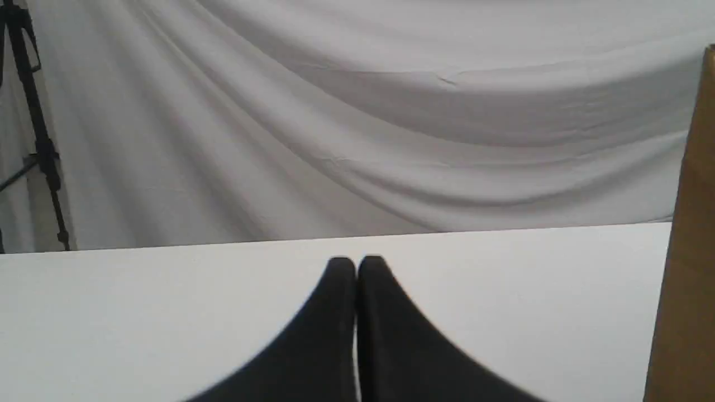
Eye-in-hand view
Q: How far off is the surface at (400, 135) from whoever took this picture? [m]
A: Roughly 1.238 m from the viewpoint.
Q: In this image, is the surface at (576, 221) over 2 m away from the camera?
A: No
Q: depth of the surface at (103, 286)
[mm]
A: 635 mm, roughly.
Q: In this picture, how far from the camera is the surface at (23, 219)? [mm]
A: 1405 mm from the camera.
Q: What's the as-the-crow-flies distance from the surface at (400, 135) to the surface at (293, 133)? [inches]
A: Roughly 10.4 in.
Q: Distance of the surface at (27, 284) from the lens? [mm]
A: Looks like 653 mm.
